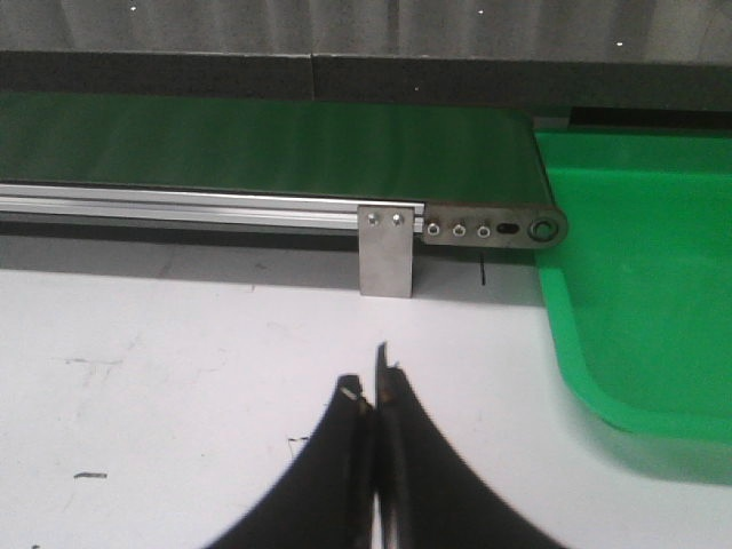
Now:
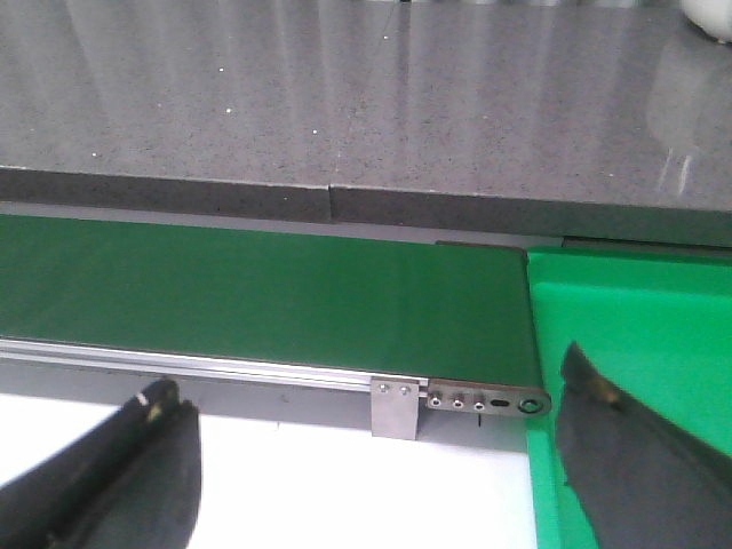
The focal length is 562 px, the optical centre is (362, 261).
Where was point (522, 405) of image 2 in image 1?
[533, 230]
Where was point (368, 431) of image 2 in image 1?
[357, 291]
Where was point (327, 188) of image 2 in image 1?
[310, 56]
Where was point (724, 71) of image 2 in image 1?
out of view
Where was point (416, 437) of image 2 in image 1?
[412, 294]
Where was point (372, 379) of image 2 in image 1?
[359, 207]
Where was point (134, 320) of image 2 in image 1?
[86, 162]
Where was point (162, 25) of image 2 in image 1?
out of view
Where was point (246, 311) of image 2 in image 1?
[216, 155]
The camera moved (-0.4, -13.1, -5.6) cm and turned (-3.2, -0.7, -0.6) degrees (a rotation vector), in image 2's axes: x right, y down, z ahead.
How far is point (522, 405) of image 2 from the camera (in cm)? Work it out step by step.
In image 1: (533, 230)
Lens distortion: small
Corrected for the turn = (533, 230) rotated by (3.2, 0.7, 0.6) degrees = (542, 200)
Shift in y = 200 - 405 = -205 px
Pixels from centre = 200 - 261 = -61 px
Depth = (focal length * move down - pixels from centre * move ahead) / shift = (562 * (-13.1) - (-61) * (-5.6)) / (-205) = (-7362.2 - 341.6) / (-205) = -7703.8 / (-205) = 37.6 cm
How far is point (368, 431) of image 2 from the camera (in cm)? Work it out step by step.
In image 1: (357, 291)
Lens distortion: small
Corrected for the turn = (357, 291) rotated by (3.2, 0.7, 0.6) degrees = (364, 260)
Shift in y = 260 - 431 = -171 px
Pixels from centre = 260 - 261 = -1 px
Depth = (focal length * move down - pixels from centre * move ahead) / shift = (562 * (-13.1) - (-1) * (-5.6)) / (-171) = (-7362.2 - 5.6) / (-171) = -7367.8 / (-171) = 43.1 cm
